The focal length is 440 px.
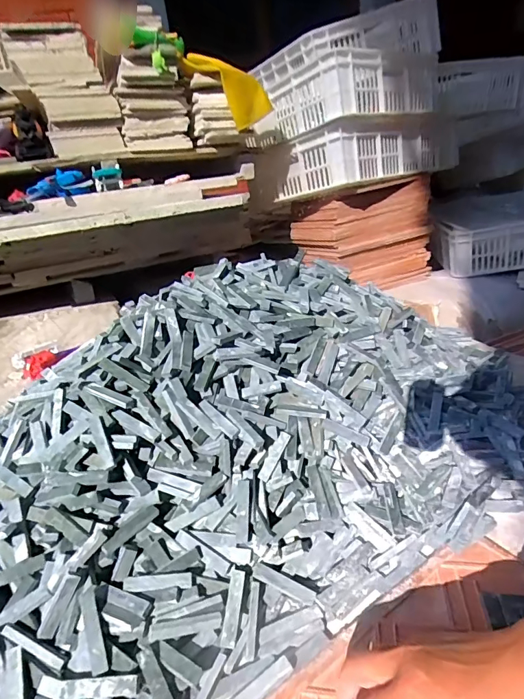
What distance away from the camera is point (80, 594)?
0.389 metres

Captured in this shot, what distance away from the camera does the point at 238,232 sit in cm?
112.5

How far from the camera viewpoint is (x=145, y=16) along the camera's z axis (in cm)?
85.9

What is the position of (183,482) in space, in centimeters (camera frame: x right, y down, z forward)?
(-8.5, 14.3, 47.0)

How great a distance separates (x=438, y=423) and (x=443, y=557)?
0.183 m

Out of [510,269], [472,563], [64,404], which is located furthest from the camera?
[510,269]

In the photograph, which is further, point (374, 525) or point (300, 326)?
point (300, 326)

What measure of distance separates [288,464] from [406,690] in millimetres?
266

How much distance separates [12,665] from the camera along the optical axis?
1.209ft

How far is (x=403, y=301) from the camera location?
1.216 meters

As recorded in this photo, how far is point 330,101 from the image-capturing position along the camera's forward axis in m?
1.023

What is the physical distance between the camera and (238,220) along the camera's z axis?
108.0 centimetres

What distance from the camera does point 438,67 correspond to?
1369 millimetres

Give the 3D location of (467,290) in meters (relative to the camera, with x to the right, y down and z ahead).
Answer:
(0.625, -0.178, 1.323)

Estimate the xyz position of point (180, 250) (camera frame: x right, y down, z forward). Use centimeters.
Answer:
(-20.8, -25.3, 111.2)

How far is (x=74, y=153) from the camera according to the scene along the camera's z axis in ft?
2.923

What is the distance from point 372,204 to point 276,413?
0.908 m

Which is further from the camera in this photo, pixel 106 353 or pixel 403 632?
pixel 106 353

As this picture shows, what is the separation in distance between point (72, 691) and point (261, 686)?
0.151 meters

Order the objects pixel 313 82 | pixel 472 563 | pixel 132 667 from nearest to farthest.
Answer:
pixel 132 667
pixel 472 563
pixel 313 82

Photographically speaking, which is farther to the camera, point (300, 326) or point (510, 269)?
point (510, 269)

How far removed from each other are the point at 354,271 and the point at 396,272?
6.70 inches

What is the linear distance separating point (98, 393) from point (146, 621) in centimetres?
23.0
